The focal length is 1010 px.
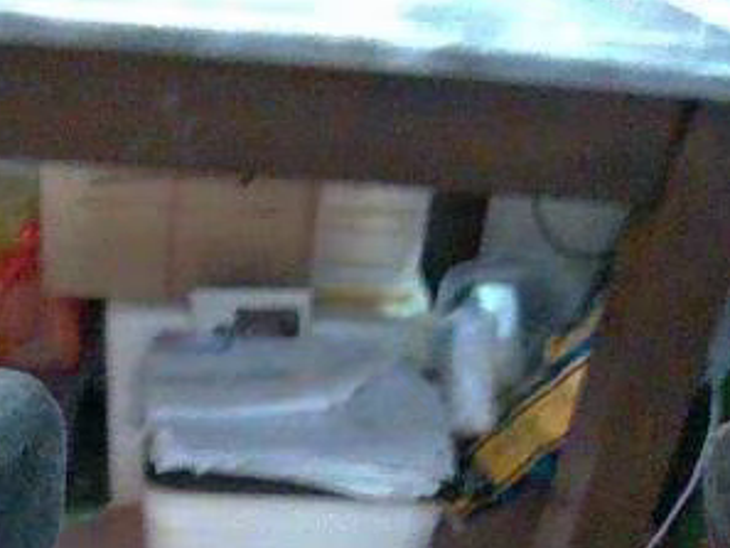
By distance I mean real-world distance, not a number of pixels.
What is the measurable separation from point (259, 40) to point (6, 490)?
473 mm

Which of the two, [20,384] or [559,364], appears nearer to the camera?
[20,384]

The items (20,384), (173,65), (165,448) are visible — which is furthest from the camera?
(165,448)

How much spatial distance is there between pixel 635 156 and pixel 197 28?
0.886 feet

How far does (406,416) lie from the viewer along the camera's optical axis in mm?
1031

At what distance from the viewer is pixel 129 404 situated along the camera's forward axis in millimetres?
1149

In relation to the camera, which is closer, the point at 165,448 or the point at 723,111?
the point at 723,111

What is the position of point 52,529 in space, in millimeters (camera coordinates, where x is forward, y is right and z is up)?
(96, -31, -25)

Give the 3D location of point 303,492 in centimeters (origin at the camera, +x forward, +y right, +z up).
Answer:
(96.5, -6.1, -21.5)

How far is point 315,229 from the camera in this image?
43.95 inches

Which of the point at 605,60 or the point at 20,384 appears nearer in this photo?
the point at 20,384

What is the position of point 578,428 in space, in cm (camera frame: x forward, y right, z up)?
(77.2, 16.4, -12.0)

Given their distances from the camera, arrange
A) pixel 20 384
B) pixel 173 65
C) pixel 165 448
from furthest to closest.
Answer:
pixel 165 448 → pixel 173 65 → pixel 20 384

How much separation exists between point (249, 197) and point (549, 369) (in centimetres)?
36.8

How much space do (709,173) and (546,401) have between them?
0.475 metres

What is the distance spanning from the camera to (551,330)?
1174 millimetres

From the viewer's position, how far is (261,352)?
1084mm

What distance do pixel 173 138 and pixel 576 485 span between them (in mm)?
414

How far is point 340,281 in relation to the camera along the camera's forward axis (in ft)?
3.819

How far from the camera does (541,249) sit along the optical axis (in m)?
1.260

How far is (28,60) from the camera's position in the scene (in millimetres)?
541

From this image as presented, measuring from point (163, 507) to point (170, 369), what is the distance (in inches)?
5.96

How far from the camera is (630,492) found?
29.80 inches
